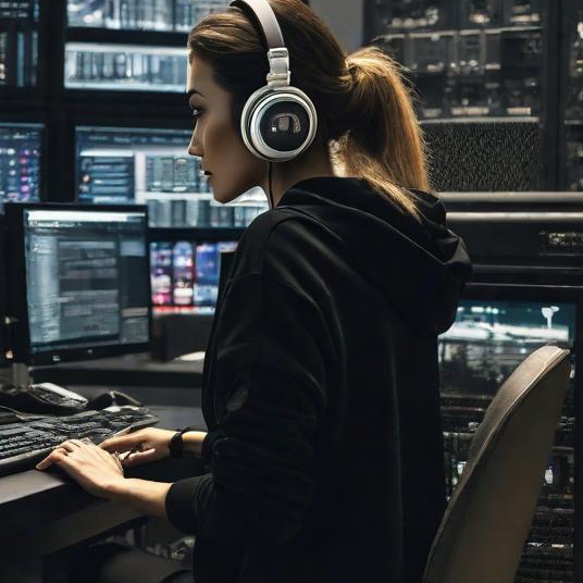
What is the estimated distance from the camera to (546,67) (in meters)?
2.79

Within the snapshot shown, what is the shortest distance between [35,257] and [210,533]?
52.9 inches

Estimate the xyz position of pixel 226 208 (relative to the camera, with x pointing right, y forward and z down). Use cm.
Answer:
(-18, 343, -23)

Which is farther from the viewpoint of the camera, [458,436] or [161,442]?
[458,436]

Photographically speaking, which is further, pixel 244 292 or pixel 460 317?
pixel 460 317

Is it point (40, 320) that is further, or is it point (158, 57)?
point (158, 57)

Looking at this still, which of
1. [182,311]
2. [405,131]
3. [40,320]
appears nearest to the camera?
[405,131]

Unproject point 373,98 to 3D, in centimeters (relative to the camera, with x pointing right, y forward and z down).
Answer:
(11, 167, -26)

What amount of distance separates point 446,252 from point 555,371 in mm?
209

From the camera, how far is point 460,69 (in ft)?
9.53

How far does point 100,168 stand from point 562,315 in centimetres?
132

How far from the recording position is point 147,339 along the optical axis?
115 inches

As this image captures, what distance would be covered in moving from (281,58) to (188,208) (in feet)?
6.12

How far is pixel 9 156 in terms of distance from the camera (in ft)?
10.7

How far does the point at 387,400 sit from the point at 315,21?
21.7 inches

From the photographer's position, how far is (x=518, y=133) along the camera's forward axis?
2845 mm

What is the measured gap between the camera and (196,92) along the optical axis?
1.68 meters

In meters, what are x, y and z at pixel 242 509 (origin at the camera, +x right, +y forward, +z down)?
(-0.06, 1.36, 0.25)

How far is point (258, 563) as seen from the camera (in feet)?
4.61

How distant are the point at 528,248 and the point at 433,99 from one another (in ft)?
1.80

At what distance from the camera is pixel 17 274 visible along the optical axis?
101 inches

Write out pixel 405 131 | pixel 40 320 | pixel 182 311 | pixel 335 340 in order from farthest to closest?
pixel 182 311
pixel 40 320
pixel 405 131
pixel 335 340

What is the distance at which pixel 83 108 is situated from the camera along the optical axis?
131 inches
